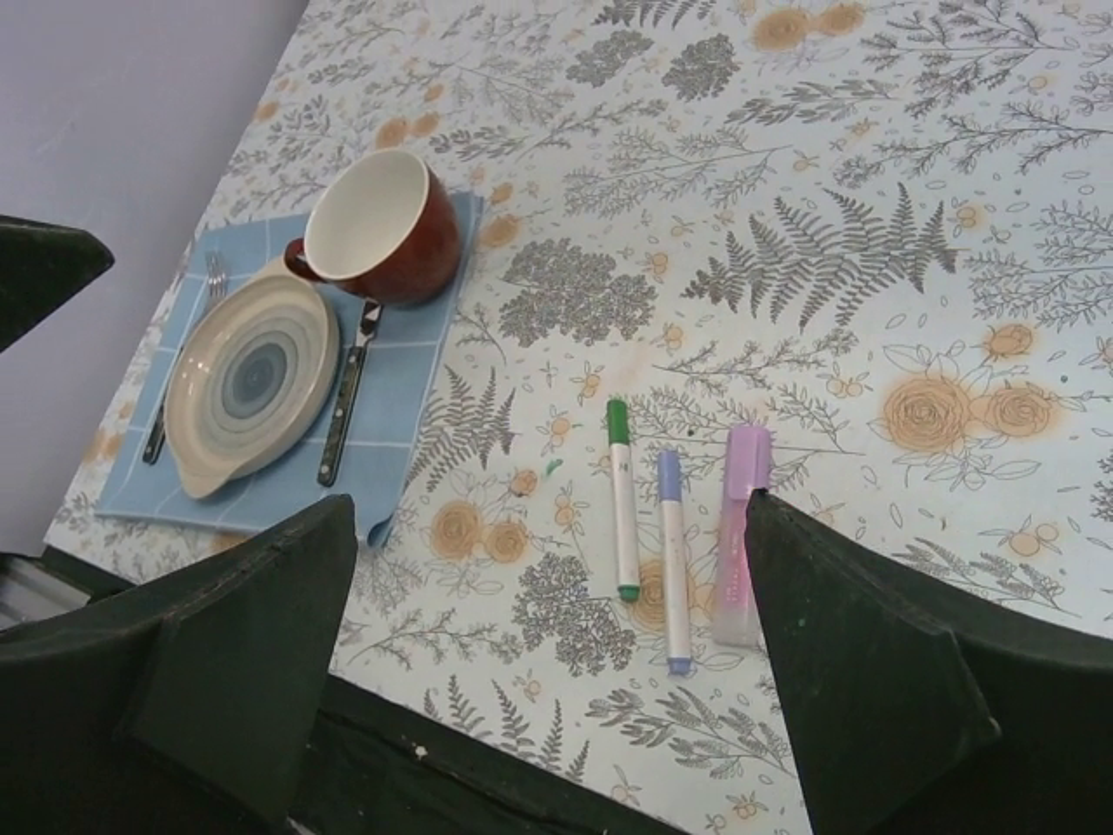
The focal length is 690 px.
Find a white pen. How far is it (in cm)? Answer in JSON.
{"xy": [679, 630], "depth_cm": 36.0}
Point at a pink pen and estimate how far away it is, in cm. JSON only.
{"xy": [736, 625], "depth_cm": 34.8}
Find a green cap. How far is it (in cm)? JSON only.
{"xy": [616, 407], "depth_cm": 43.2}
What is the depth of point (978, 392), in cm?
34.9
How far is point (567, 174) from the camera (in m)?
0.530
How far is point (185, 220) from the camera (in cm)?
77.0
